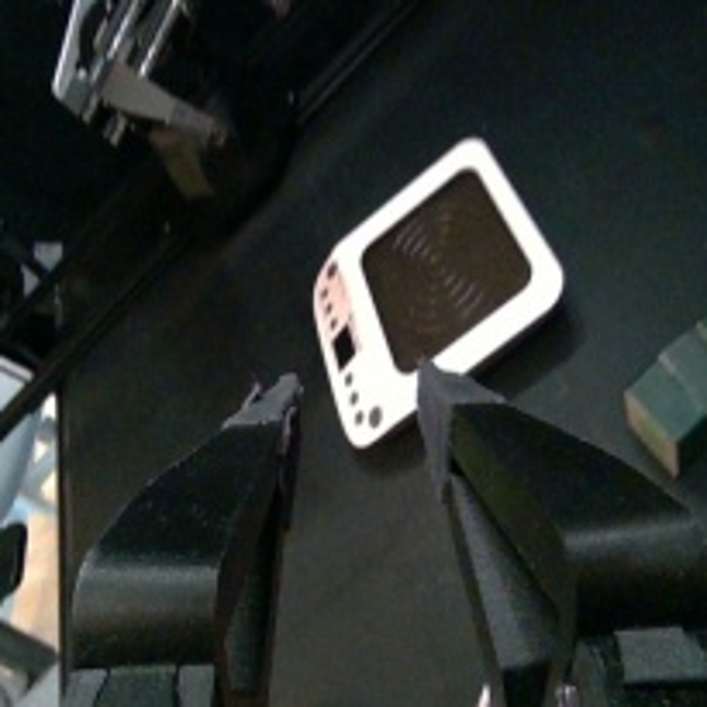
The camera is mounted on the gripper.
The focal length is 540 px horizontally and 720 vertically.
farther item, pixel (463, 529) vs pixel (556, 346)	Pixel (556, 346).
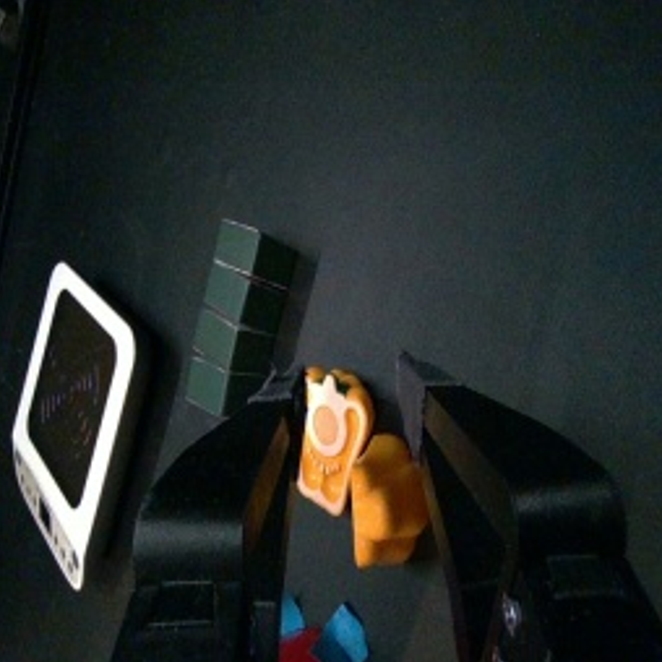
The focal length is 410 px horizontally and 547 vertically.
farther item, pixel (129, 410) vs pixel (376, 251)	Pixel (129, 410).
